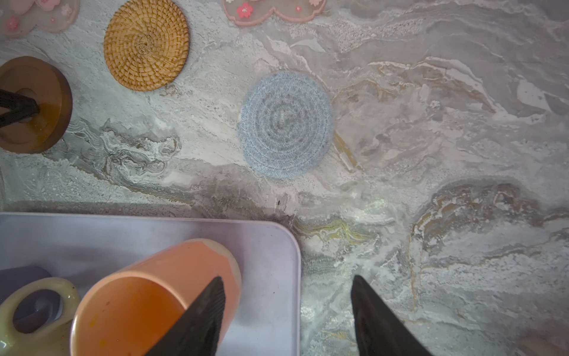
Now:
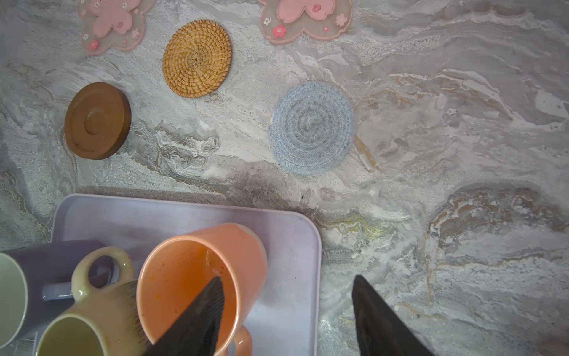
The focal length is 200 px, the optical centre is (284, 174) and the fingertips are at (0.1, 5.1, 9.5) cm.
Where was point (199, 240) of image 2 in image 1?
[147, 276]
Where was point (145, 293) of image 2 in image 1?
[83, 342]
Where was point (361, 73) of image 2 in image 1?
[339, 61]
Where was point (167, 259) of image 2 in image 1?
[112, 297]
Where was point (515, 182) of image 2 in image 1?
[497, 178]
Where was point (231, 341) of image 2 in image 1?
out of view
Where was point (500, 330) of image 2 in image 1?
[482, 329]
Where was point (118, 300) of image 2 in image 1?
[56, 346]
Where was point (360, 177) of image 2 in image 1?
[340, 179]
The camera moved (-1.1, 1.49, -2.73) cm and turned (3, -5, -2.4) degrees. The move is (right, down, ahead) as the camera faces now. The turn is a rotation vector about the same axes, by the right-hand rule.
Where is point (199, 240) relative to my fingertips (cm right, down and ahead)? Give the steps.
Same point in image 1: (147, 276)
Lens distortion: small
With the camera's turn undone = (147, 276) rotated by (-3, 5, 2.4) degrees = (164, 278)
Shift in y = 278 - 240 = 38 px
Pixels from centre = 278 - 174 = 104 px
Depth = (focal length * move down - pixels from centre * move ahead) / shift = (200 * 1.49 - 104 * (-2.73)) / 38 = (298 - (-283.92)) / 38 = 581.92 / 38 = 15.3 cm
Right of the camera: about -6.5 cm
Down from the camera: about 4.7 cm
Offset = (right, down, depth) - fingertips = (-6.5, 4.7, 15.3) - (0.1, 5.1, 9.5) = (-6.6, -0.4, 5.8) cm
Between the fingers? no
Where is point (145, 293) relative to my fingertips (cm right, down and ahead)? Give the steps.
Same point in image 1: (83, 342)
Lens distortion: small
With the camera's turn undone = (83, 342) rotated by (-3, 5, 2.4) degrees = (101, 338)
Shift in y = 338 - 293 = 45 px
Pixels from centre = 338 - 174 = 164 px
Depth = (focal length * move down - pixels from centre * move ahead) / shift = (200 * 1.49 - 164 * (-2.73)) / 45 = (298 - (-447.72)) / 45 = 745.72 / 45 = 16.6 cm
Right of the camera: about -11.6 cm
Down from the camera: about 9.2 cm
Offset = (right, down, depth) - fingertips = (-11.6, 9.2, 16.6) - (0.1, 5.1, 9.5) = (-11.7, 4.1, 7.1) cm
Between the fingers? no
